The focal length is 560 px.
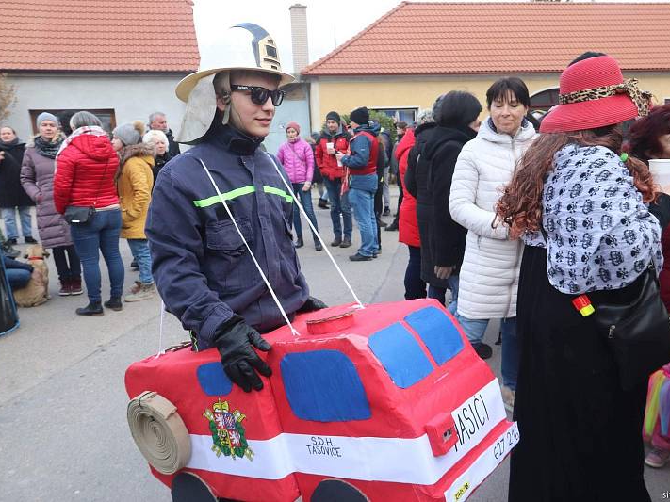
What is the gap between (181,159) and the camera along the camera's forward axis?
2051mm

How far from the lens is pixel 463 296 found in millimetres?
3392

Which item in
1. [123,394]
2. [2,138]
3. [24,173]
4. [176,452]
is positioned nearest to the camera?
[176,452]

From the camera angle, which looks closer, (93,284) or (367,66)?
(93,284)

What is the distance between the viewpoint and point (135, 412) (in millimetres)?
2044

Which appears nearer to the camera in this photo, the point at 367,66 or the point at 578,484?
the point at 578,484

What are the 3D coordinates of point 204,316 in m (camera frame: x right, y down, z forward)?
(-0.43, 0.22, 1.88)

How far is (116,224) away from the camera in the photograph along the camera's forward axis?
19.5ft

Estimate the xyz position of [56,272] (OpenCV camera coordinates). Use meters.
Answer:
(-3.90, 0.30, 7.99)

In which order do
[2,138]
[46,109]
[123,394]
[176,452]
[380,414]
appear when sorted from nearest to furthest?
[380,414] < [176,452] < [123,394] < [2,138] < [46,109]

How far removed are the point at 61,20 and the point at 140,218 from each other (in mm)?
14616

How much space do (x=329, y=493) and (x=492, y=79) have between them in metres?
18.5

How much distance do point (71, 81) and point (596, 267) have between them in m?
17.4

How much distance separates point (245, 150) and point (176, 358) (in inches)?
32.1

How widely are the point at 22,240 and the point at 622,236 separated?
10.2m

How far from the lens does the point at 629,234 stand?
1840 mm

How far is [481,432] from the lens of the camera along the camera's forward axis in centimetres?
178

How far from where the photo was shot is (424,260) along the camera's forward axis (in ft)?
14.2

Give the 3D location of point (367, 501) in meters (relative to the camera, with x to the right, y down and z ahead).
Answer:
(0.10, 0.75, 1.67)

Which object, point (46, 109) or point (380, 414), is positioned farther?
point (46, 109)

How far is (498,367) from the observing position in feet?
13.8

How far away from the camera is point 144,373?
82.4 inches

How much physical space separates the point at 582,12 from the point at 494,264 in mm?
21362
